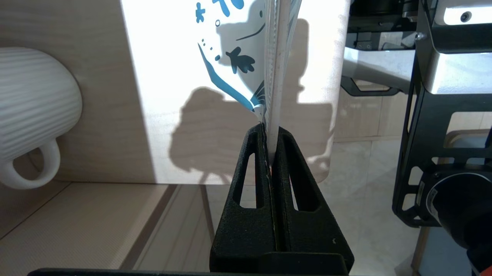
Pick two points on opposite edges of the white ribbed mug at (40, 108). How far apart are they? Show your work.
Physical size ≈ 12.8 cm
Endpoints: (40, 51), (40, 185)
Size in the image = 185 − 51 = 134 px
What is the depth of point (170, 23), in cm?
22.8
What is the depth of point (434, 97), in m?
0.329
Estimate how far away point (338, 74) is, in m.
0.246
